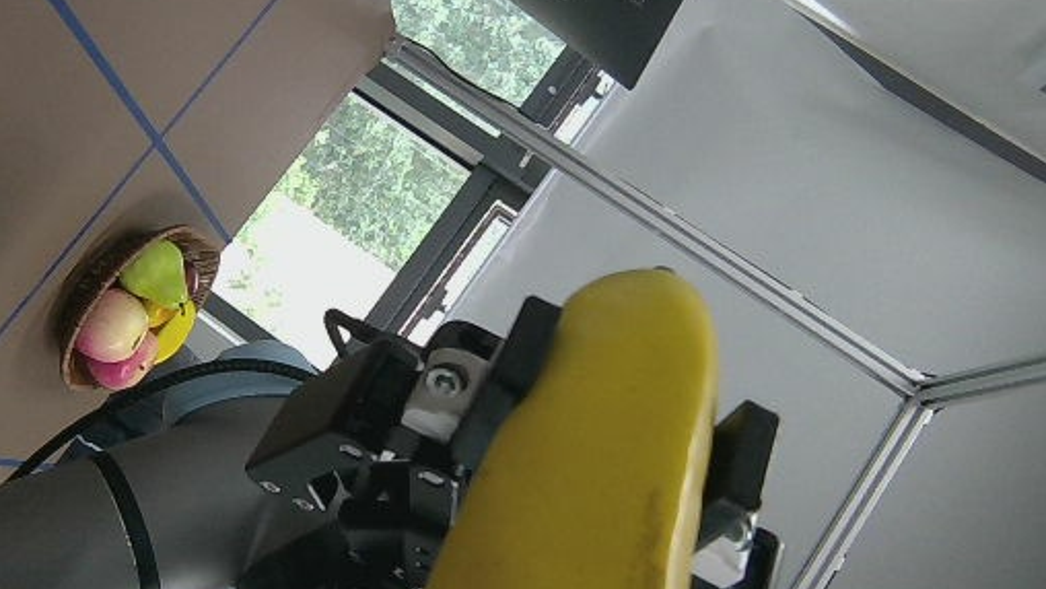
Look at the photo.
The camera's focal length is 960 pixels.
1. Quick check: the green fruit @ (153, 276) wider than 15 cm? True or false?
False.
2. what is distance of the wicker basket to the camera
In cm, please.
103 cm.
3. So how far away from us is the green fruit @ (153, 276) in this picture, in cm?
105 cm.
